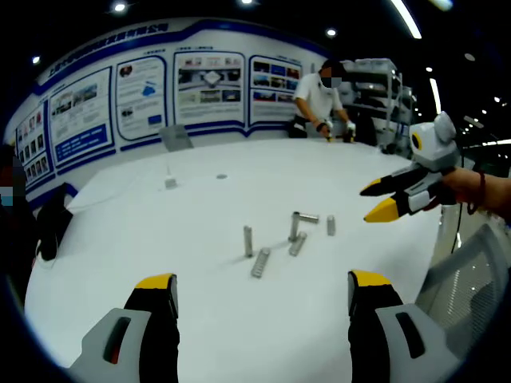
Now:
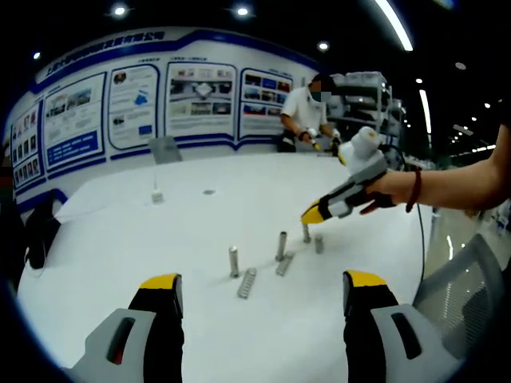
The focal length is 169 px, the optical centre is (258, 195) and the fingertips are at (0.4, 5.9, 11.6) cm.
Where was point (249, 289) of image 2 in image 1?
[262, 269]
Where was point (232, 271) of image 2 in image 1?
[246, 251]
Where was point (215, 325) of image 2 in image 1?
[227, 306]
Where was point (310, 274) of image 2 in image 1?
[322, 256]
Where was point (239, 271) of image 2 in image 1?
[253, 251]
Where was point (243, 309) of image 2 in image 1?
[256, 290]
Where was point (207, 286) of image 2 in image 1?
[220, 267]
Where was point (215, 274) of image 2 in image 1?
[228, 254]
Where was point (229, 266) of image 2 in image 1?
[243, 246]
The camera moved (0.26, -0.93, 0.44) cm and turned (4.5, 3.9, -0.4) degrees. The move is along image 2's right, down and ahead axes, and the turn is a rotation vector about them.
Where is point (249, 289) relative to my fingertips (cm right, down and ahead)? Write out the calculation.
Match in image 1: (262, 269)
Lens distortion: too large to triangulate
Depth by eye ≈ 22.1 cm
Right of the camera ≈ -1.4 cm
Down from the camera ≈ 13.9 cm
Offset = (right, down, depth) - fingertips = (-1.4, 13.9, 22.1) - (0.4, 5.9, 11.6) = (-1.8, 8.0, 10.5) cm
Is that point where the fingertips would close? no
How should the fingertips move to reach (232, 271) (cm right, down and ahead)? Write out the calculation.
Match in image 1: (246, 251)
Lens distortion: small
With the camera's turn undone = (246, 251) rotated by (-4.5, -3.9, 0.4) degrees = (233, 267)
Disparity in y = 267 - 271 = -4 px, too small to triangulate
Depth by eye ≈ 23.8 cm
Right of the camera ≈ -4.0 cm
Down from the camera ≈ 11.7 cm
Offset = (right, down, depth) - fingertips = (-4.0, 11.7, 23.8) - (0.4, 5.9, 11.6) = (-4.4, 5.8, 12.2) cm
Is that point where the fingertips would close? no
